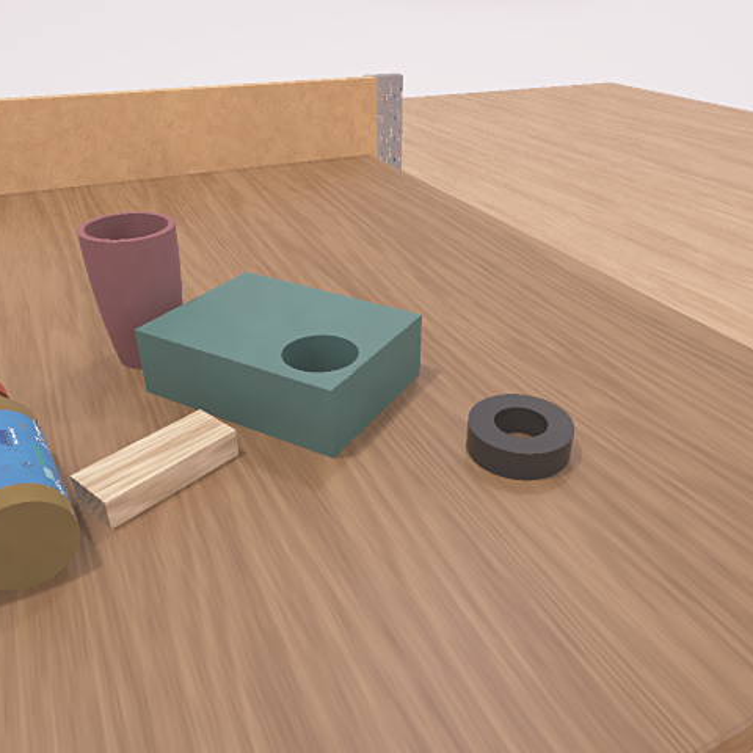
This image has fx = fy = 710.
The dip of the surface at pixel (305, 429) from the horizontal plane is 90°.
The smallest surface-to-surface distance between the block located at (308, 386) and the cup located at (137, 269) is 0.007 meters.
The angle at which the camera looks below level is 31°.
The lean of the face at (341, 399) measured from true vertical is 0°.
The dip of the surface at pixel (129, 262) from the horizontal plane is 89°.
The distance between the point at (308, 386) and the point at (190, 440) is 0.074 meters.
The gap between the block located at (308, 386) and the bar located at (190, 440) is 0.018 meters.
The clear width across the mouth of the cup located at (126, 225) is 0.054 meters.
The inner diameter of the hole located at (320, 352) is 0.047 meters.
